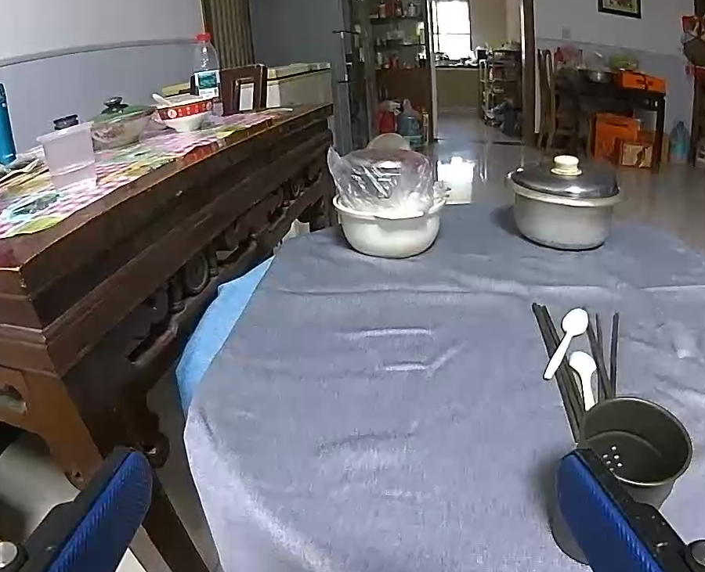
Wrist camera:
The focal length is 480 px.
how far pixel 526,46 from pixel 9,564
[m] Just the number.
5.134
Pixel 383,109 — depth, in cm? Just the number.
427.4
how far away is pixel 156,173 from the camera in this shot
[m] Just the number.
0.549
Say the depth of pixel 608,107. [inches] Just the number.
148.2
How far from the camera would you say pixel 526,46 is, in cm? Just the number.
418.4
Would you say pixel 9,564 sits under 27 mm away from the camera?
No
